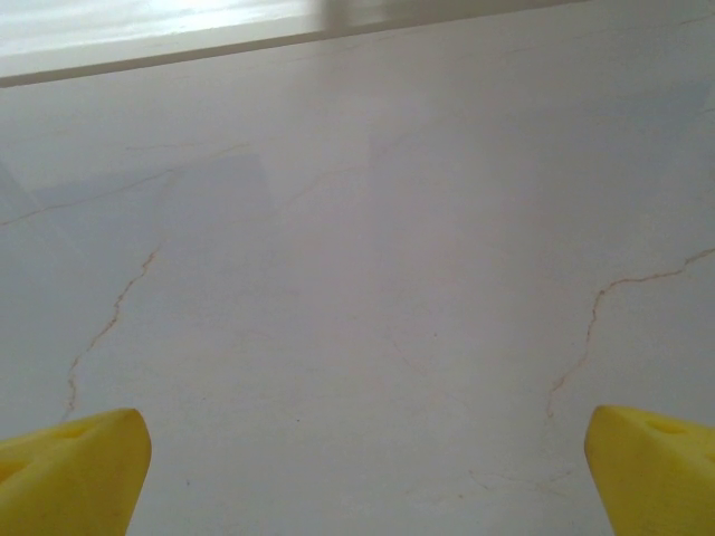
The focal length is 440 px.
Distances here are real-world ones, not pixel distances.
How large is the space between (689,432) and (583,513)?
75 mm

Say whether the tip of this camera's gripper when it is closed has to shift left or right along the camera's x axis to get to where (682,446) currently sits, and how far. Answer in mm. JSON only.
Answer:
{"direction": "right", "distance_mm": 51}

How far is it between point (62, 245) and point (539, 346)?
0.778 ft

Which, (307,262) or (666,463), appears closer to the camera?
(666,463)

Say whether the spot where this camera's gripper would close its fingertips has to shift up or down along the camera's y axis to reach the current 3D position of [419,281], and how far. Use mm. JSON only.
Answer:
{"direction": "up", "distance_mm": 28}

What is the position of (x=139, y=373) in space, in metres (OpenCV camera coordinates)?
(-0.088, 0.043, 0.176)

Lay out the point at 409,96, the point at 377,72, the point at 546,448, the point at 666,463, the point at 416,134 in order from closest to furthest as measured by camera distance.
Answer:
the point at 666,463, the point at 546,448, the point at 416,134, the point at 409,96, the point at 377,72

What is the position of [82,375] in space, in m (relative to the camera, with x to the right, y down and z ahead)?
(-0.112, 0.044, 0.177)

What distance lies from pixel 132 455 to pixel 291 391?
0.260ft

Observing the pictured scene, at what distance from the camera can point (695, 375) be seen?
15.8 centimetres

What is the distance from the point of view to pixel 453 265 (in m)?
0.200

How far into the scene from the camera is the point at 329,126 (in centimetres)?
28.3

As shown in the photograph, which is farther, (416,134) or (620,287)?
(416,134)

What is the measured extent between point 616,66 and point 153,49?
14.81 inches

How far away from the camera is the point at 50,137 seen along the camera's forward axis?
30.2 cm

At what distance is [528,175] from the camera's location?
0.237 meters

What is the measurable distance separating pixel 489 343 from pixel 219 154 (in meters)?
0.197

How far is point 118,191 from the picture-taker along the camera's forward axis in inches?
10.05

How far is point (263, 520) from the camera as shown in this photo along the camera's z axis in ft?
0.453

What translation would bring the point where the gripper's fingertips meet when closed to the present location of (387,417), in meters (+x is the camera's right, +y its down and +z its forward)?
(0.009, 0.019, 0.063)

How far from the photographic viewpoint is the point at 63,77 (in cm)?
37.7

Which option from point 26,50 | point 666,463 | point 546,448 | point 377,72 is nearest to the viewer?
point 666,463

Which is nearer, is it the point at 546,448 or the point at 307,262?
the point at 546,448

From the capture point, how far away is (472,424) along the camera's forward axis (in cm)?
15.3

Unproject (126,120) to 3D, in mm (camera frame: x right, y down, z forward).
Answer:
(-164, -105, 310)

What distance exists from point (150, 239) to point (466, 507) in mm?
190

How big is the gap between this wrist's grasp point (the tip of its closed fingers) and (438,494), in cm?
6.4
